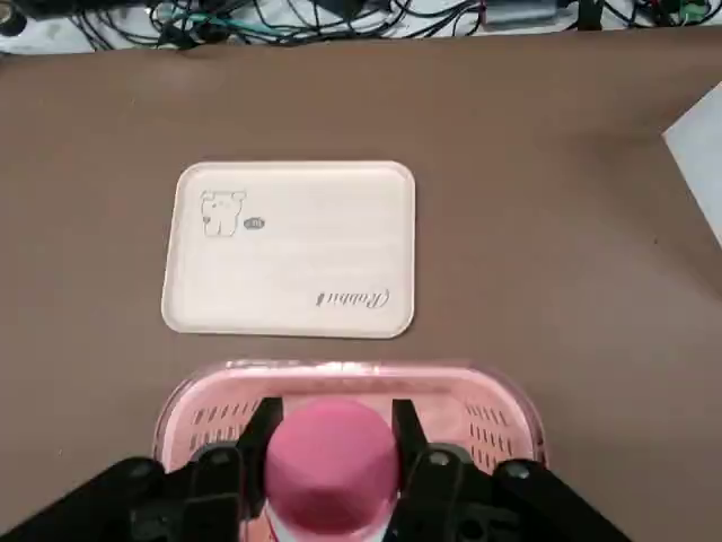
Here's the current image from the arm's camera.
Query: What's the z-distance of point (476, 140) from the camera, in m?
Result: About 0.562 metres.
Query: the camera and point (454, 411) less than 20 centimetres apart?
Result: No.
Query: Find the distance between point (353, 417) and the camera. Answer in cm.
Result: About 13.4 centimetres.
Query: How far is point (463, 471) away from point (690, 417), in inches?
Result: About 20.0 inches.
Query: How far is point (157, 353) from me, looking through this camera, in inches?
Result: About 20.9 inches.
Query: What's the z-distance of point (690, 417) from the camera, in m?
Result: About 0.472 metres.
